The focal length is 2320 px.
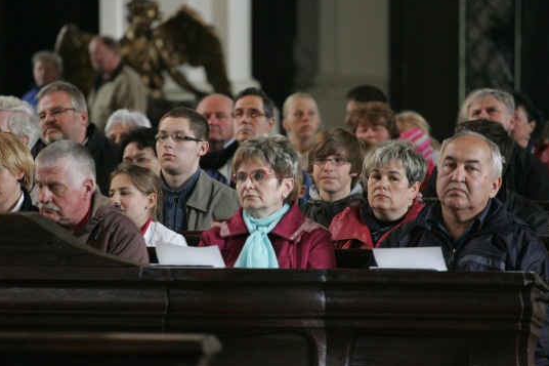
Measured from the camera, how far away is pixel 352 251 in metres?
8.40

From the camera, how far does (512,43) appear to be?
22860mm

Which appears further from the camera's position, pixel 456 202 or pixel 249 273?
pixel 456 202

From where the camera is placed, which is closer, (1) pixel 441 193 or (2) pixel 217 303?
(2) pixel 217 303

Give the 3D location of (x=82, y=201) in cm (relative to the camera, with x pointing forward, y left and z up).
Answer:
(843, 70, -7)

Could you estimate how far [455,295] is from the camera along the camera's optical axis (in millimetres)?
6872

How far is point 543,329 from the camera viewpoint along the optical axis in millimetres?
7755

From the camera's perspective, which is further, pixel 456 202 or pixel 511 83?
pixel 511 83

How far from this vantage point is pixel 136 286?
22.6 feet

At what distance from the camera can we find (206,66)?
789 inches

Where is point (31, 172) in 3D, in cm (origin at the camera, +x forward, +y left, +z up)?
(943, 99, 4)

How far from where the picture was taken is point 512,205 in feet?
30.9

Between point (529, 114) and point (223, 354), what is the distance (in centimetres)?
676

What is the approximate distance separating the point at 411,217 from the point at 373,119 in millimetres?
3249

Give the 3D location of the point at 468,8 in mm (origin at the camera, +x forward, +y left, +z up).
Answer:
(22596, -1888, 1694)

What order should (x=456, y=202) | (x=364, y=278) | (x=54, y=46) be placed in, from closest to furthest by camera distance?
(x=364, y=278) → (x=456, y=202) → (x=54, y=46)

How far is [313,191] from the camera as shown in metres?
10.9

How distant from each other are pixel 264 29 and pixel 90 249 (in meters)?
16.5

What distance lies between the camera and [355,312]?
6944 millimetres

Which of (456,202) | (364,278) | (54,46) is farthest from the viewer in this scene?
(54,46)

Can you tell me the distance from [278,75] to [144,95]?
631 cm

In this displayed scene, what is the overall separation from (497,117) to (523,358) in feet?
18.1

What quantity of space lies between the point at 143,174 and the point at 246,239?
122 cm
